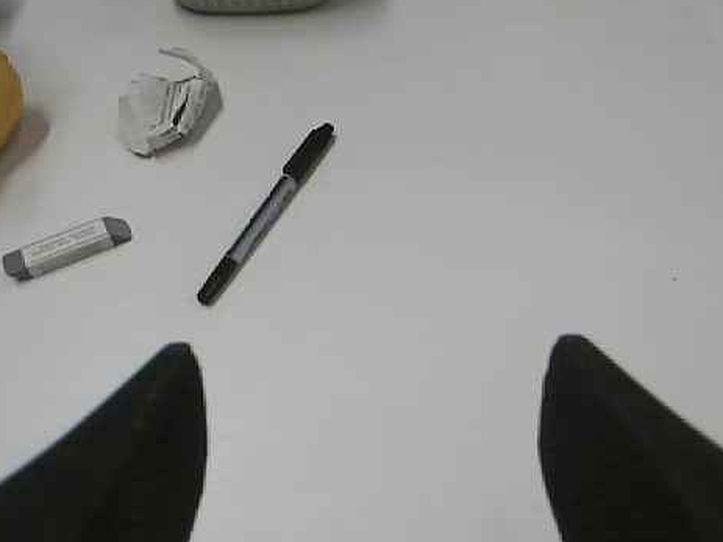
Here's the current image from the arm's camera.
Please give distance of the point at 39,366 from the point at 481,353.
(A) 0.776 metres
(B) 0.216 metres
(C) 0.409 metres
(B)

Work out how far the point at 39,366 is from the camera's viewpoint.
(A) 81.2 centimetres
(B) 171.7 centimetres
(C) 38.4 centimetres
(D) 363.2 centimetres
(C)

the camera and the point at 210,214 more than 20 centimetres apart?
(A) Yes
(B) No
(A)

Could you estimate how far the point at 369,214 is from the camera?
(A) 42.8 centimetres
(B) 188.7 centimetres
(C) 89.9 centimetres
(A)

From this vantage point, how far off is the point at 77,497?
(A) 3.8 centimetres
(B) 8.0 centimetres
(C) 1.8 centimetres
(B)

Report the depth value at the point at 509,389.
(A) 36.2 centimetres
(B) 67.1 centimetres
(A)

